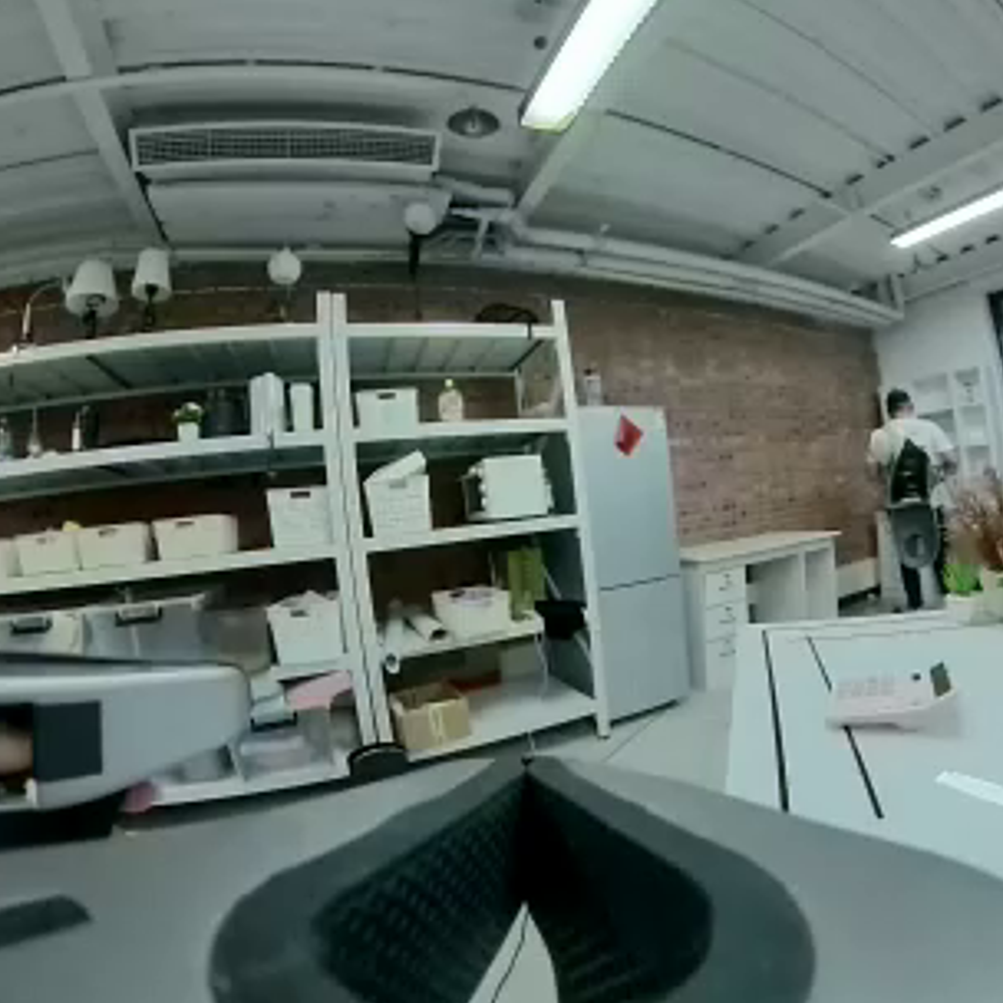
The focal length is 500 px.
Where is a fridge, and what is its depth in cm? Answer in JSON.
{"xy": [625, 470], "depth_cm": 226.1}
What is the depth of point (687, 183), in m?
2.510
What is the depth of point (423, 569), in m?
2.491
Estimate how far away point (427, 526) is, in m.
1.929
